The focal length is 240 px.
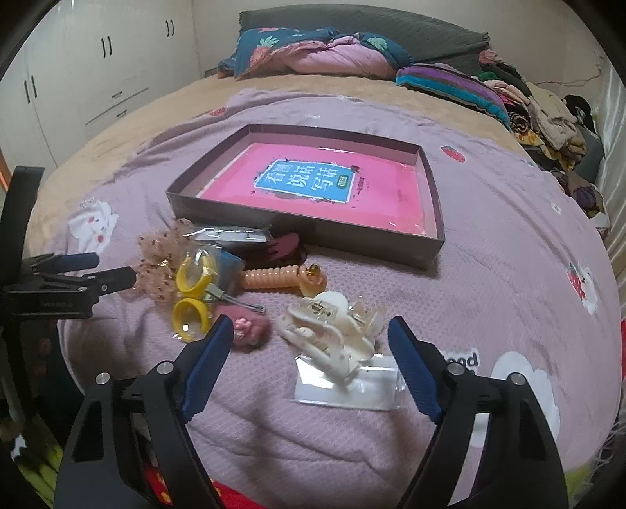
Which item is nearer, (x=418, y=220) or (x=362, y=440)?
(x=362, y=440)

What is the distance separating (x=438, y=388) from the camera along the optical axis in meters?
0.07

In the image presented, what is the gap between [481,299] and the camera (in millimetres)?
190

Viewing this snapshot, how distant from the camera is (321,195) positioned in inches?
11.30

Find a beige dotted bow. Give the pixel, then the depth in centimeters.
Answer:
(157, 262), 20.3 centimeters

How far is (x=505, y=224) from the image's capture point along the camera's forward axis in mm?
261

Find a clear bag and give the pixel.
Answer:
(194, 290)

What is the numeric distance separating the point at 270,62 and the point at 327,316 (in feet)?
4.58

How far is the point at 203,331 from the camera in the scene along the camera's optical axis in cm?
16.8

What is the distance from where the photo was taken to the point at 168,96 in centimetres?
100.4

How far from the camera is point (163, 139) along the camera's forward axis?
1.314 ft

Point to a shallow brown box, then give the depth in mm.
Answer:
(352,231), 206 mm

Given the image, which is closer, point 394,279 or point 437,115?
point 394,279

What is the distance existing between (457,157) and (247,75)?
1263mm

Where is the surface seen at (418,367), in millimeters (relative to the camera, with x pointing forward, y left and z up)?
(79, -42, -43)

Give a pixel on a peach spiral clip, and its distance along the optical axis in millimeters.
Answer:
[278, 276], 202 millimeters

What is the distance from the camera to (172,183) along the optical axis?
0.25 metres

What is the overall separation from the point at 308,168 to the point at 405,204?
0.14 m

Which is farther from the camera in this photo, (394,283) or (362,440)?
(394,283)

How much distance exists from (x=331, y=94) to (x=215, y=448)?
79.2cm

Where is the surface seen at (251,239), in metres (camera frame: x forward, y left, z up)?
(0.203, 0.051, 0.015)

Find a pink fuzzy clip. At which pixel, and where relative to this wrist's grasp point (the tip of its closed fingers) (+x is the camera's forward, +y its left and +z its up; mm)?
(250, 327), offset (34, 44, -14)
